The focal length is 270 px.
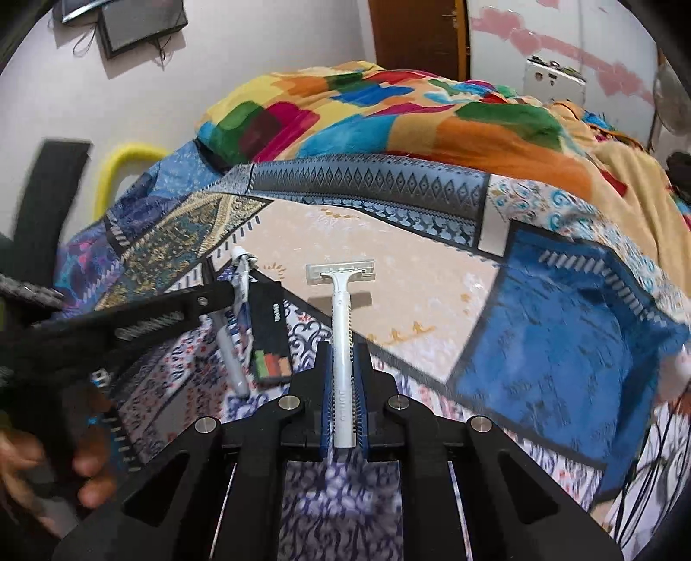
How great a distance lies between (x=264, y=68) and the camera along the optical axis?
111.9cm

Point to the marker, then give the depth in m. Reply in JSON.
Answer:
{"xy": [228, 353], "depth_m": 0.145}

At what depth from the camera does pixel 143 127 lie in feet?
2.471

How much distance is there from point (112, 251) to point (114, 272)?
1.37 inches

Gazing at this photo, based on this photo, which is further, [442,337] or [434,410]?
[442,337]

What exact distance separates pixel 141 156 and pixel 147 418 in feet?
3.665

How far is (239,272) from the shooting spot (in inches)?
7.25

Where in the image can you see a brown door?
(419, 34)

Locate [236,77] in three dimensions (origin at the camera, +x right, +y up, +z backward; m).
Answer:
(-0.535, 1.101, -1.009)

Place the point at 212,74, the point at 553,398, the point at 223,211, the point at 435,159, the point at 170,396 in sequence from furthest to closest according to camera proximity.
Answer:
the point at 212,74 → the point at 223,211 → the point at 435,159 → the point at 170,396 → the point at 553,398

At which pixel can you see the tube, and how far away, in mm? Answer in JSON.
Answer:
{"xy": [242, 268], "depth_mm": 184}

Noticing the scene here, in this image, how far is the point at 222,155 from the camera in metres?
0.484

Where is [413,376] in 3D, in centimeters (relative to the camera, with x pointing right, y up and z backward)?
(4.1, -4.9, -13.4)

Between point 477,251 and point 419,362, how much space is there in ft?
0.482

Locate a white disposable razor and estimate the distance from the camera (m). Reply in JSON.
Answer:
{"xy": [339, 319], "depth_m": 0.129}

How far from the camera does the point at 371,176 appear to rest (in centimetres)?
28.5

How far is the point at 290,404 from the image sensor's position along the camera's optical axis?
7.6cm

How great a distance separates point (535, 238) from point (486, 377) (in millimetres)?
147

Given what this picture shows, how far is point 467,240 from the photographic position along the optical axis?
0.234 metres

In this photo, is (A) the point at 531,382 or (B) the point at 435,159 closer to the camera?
(A) the point at 531,382

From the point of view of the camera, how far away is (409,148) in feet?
0.826
